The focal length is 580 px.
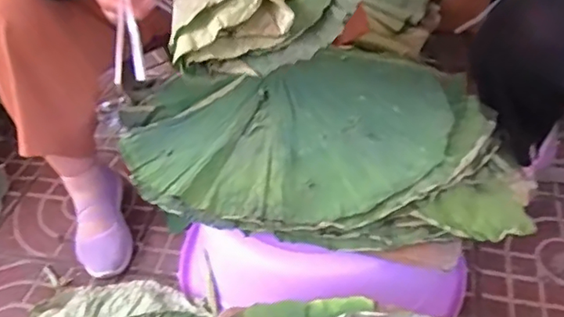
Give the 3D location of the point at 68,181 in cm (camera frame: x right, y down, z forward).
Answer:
(-39.2, 4.2, 105.1)

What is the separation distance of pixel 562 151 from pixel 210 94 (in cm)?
75.3

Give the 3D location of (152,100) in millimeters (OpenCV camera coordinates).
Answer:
(-214, -97, 954)

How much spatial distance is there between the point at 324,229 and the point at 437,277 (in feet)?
0.840

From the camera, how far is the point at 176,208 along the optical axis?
0.791m

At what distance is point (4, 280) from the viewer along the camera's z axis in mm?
1050

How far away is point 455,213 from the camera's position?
77.8 cm

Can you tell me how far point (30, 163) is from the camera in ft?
4.235

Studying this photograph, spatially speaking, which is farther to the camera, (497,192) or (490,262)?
(490,262)

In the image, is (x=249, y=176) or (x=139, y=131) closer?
(x=249, y=176)

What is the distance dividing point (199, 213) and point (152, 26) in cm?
55.8

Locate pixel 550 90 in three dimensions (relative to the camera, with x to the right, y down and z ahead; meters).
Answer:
(0.377, -0.095, 0.817)

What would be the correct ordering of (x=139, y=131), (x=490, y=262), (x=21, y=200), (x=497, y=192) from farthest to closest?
(x=21, y=200) > (x=490, y=262) > (x=139, y=131) > (x=497, y=192)

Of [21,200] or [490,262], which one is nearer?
[490,262]

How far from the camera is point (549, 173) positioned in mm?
1154

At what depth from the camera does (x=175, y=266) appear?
107.1cm

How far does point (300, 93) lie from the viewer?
915 millimetres

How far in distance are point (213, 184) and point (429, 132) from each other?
32.1 centimetres

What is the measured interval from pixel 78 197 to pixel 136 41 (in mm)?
516

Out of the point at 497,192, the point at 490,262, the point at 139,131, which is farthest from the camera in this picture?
the point at 490,262

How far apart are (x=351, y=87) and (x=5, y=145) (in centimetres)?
91.4

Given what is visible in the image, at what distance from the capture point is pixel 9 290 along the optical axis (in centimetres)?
103.7

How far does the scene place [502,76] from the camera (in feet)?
2.628
